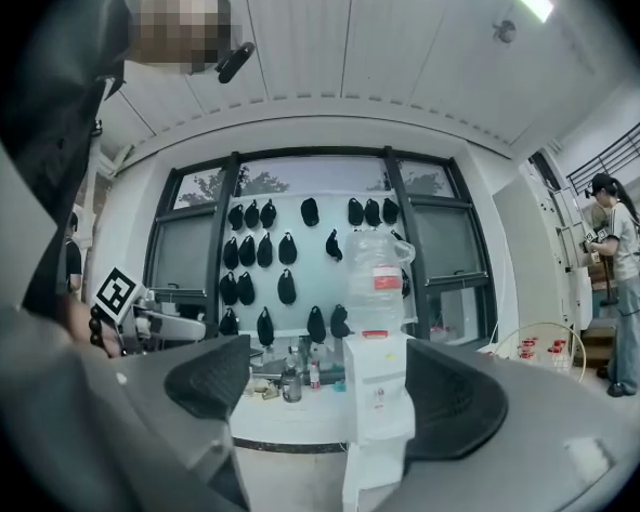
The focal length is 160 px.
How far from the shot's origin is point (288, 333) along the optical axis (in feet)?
4.026

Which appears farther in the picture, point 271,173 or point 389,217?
point 271,173

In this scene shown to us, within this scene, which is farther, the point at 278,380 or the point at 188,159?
the point at 188,159

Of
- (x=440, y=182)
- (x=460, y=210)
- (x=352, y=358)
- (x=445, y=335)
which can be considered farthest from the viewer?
(x=440, y=182)

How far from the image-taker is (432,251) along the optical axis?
1.330 metres

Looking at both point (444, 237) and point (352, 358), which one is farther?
point (444, 237)

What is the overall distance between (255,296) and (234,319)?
27.1cm

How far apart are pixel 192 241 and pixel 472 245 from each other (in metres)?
2.855

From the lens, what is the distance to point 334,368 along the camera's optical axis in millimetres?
1149

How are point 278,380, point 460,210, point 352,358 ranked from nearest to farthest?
point 352,358 → point 278,380 → point 460,210

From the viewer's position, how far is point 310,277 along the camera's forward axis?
4.365ft

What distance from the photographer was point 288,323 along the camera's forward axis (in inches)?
49.22

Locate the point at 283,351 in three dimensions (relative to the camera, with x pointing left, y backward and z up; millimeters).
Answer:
(304, -1209, -772)

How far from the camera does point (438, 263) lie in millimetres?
1302

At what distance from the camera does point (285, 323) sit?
125.1 centimetres

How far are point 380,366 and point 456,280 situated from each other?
124.7 centimetres

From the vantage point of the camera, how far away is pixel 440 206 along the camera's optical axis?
1428 mm

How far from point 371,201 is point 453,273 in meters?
1.037

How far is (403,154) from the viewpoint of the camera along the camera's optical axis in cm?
161.5

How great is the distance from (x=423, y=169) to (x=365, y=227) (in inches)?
47.18

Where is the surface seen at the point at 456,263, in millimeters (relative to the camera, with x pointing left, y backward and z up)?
(-1321, -1304, -71)

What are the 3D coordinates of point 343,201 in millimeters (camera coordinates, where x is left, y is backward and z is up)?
(-222, -1493, 511)

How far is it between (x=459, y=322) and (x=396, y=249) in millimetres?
1393
